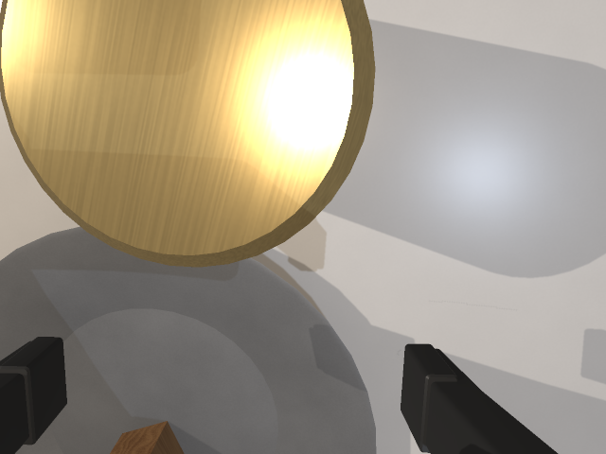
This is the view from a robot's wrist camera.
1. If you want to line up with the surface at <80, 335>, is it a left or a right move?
left
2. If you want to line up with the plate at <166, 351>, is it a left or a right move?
left
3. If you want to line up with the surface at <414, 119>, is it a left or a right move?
right
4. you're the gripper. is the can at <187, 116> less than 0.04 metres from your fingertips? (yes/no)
no
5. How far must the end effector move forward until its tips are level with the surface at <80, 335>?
9.7 centimetres
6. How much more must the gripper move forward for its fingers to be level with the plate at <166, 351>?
9.3 centimetres
